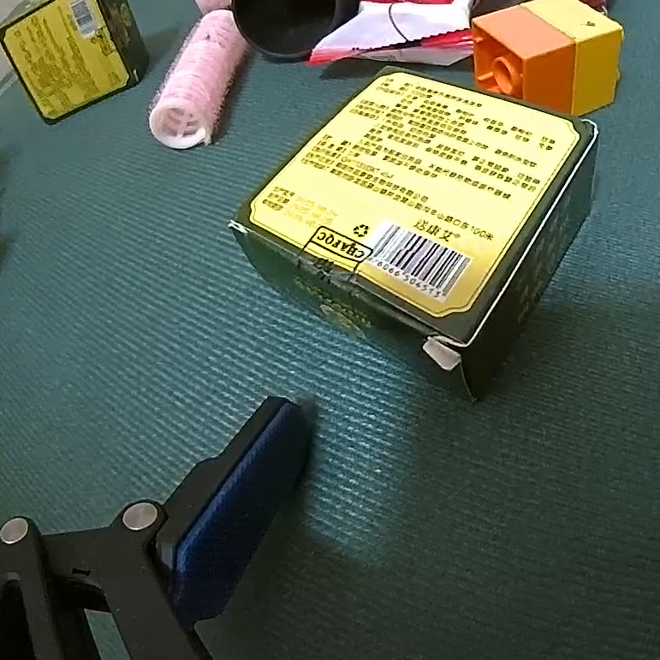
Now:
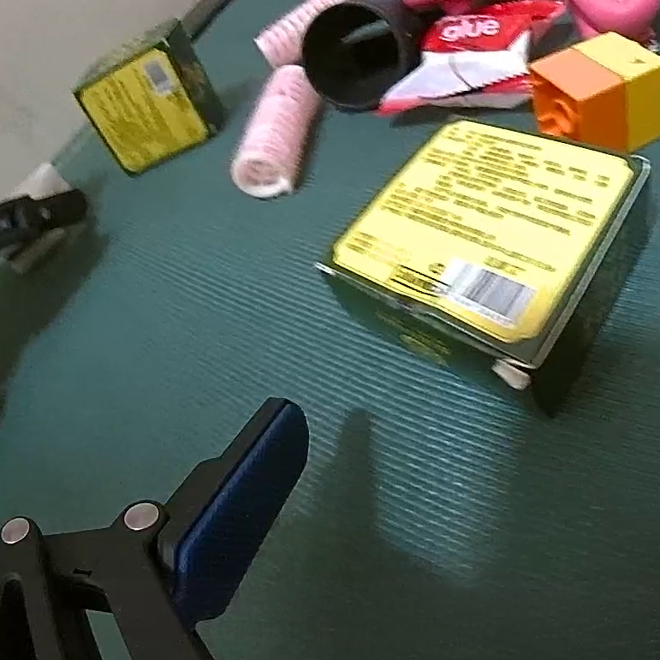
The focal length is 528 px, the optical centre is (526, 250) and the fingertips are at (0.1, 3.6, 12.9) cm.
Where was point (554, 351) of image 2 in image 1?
[486, 328]
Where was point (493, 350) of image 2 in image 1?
[421, 325]
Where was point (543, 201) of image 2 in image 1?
[481, 162]
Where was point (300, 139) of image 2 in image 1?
[223, 88]
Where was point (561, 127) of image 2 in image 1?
[502, 88]
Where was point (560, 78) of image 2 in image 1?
[505, 34]
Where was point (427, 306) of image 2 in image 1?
[349, 272]
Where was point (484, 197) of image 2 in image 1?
[418, 155]
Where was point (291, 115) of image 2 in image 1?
[216, 61]
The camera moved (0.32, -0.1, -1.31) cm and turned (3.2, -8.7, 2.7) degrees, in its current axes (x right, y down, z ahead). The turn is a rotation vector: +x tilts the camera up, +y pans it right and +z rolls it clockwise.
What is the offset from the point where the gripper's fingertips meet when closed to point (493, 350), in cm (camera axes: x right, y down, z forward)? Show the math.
Same point in image 1: (421, 325)
Lens distortion: small
Corrected for the turn = (421, 325) rotated by (-3.2, 8.7, -2.7) degrees = (506, 357)
Parallax in x = 506 − 493 = 13 px
Pixels from centre = 506 − 526 = -20 px
Depth = (focal length × move right − pixels from centre × move ahead) / parallax = (528 × 0.32 − (-20) × (-1.31)) / 13 = (168.96 − 26.2) / 13 = 142.76 / 13 = 11.0 cm
Right of the camera = (x − centre x) × depth / focal length = (493 − 526) × 11.0 / 528 = -0.7 cm
Down from the camera = (y − centre y) × depth / focal length = (350 − 250) × 11.0 / 528 = 2.1 cm
From the fingertips = (right, down, depth) − fingertips = (-0.7, 2.1, 11.0) − (0.1, 3.6, 12.9) = (-0.8, -1.5, -1.9) cm
If I closed now, would that point be between the fingertips? no
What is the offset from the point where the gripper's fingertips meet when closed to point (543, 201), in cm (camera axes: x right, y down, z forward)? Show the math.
Same point in image 1: (481, 162)
Lens distortion: small
Corrected for the turn = (481, 162) rotated by (-3.2, 8.7, -2.7) degrees = (558, 193)
Parallax in x = 558 − 543 = 15 px
Pixels from centre = 558 − 526 = 32 px
Depth = (focal length × move right − pixels from centre × move ahead) / parallax = (528 × 0.32 − 32 × (-1.31)) / 15 = (168.96 − (-41.92)) / 15 = 210.88 / 15 = 14.1 cm
Right of the camera = (x − centre x) × depth / focal length = (543 − 526) × 14.1 / 528 = 0.5 cm
Down from the camera = (y − centre y) × depth / focal length = (201 − 250) × 14.1 / 528 = -1.3 cm
From the fingertips = (right, down, depth) − fingertips = (0.5, -1.3, 14.1) − (0.1, 3.6, 12.9) = (0.4, -4.9, 1.2) cm
If I closed now, would that point be between the fingertips? no
